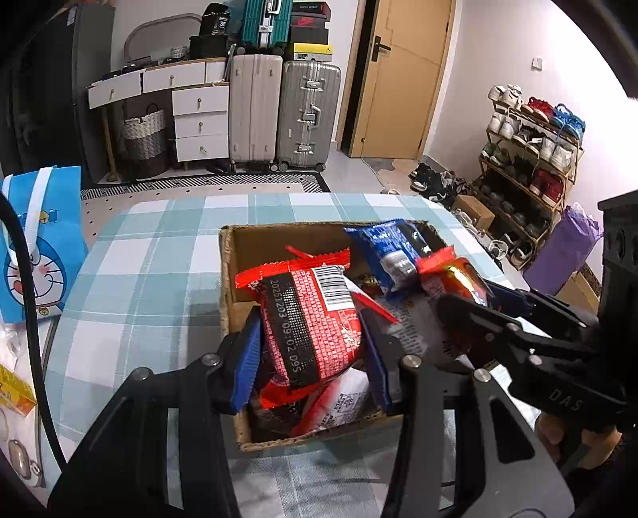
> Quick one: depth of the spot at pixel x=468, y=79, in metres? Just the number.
2.060
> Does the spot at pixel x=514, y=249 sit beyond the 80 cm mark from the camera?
yes
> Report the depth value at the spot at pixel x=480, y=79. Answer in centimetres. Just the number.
188.8
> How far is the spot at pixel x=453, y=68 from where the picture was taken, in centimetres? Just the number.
222.9
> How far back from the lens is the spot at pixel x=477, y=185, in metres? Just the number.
2.138
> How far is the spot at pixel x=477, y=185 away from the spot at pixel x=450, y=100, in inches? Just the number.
57.1
